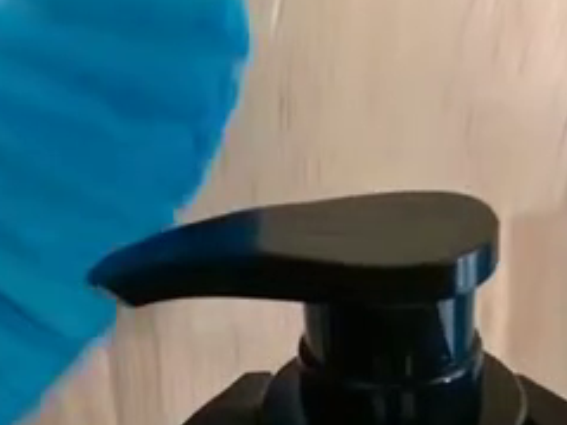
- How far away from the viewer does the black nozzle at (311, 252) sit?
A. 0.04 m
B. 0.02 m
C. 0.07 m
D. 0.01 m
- C
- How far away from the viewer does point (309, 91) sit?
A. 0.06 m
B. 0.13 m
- B
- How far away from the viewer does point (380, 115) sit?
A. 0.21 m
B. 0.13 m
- B
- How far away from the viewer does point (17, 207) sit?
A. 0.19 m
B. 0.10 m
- B
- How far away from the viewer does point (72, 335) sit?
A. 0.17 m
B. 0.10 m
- B
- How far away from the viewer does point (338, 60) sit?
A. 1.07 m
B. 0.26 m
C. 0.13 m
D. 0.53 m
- C
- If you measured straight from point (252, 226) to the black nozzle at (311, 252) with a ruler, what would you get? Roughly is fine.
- 0.01 m
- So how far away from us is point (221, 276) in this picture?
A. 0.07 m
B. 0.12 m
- A
